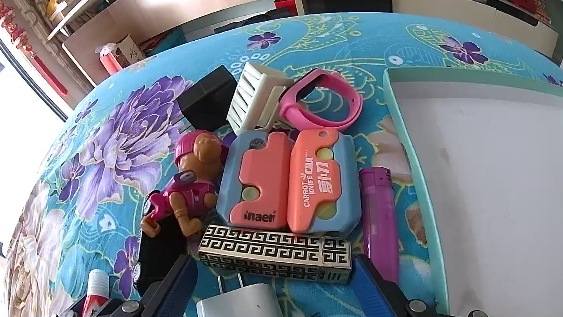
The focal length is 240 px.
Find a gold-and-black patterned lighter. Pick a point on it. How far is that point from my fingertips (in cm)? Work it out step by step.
Where the fingertips would meet: at (273, 260), depth ~ 12.9 cm
Gold-and-black patterned lighter: at (275, 253), depth ~ 11.7 cm
Forward = object depth - fingertip depth = 11.7 - 12.9 = -1.2 cm
Right of the fingertips ~ 0.1 cm
Down from the fingertips ~ -0.8 cm
Total distance = sqrt(forward**2 + right**2 + down**2) = sqrt((-1.2)**2 + 0.1**2 + (-0.8)**2) = 1.4 cm
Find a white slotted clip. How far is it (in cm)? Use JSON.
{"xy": [257, 96], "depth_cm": 14.6}
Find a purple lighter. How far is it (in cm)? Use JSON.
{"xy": [381, 217], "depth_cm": 12.1}
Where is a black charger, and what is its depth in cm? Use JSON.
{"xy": [208, 96], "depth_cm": 17.3}
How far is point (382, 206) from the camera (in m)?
0.124
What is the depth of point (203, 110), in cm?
18.0
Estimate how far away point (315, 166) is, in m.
0.136
